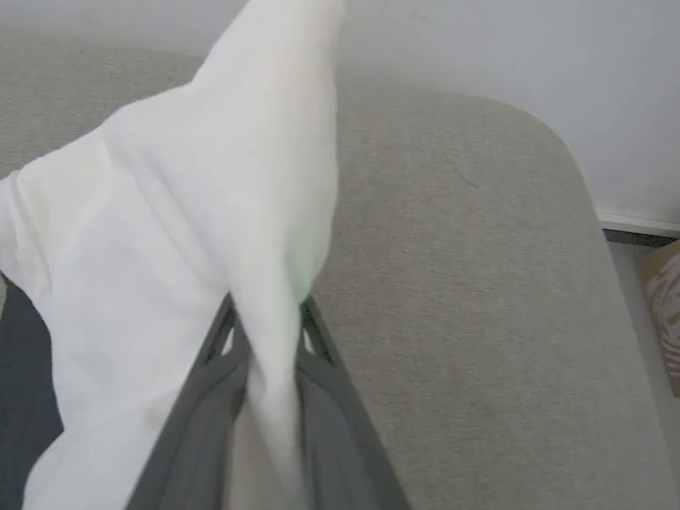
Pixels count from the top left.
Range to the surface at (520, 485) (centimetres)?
About 24 centimetres.
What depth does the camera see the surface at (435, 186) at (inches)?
12 inches.
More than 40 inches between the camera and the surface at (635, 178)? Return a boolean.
False
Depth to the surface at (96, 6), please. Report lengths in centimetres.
Close to 37 centimetres.
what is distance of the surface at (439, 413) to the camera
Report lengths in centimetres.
Somewhere near 24 centimetres.
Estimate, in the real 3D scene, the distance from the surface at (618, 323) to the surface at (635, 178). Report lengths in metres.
Straight line: 0.45 metres.
